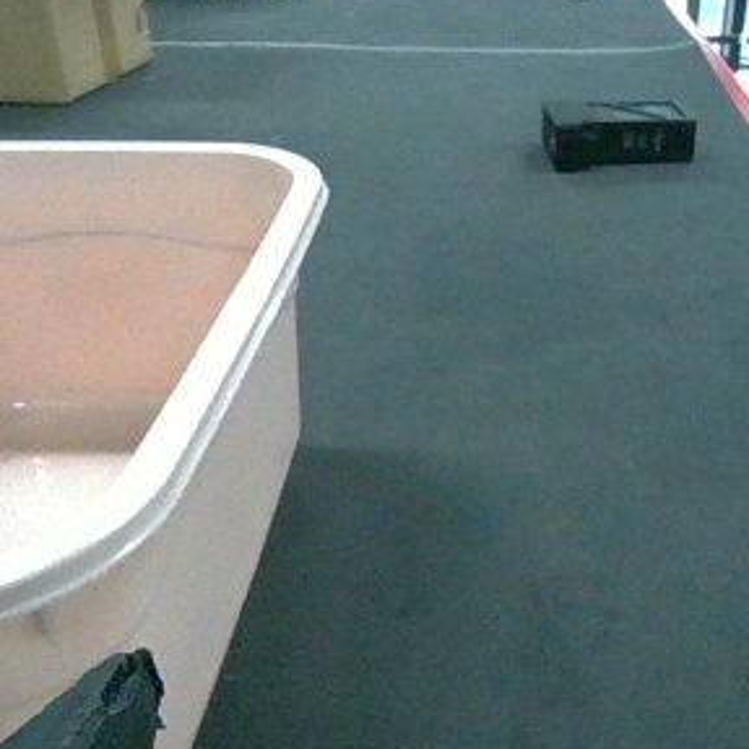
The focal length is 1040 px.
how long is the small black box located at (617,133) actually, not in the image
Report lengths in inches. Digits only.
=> 6
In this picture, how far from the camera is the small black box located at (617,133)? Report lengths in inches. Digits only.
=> 38
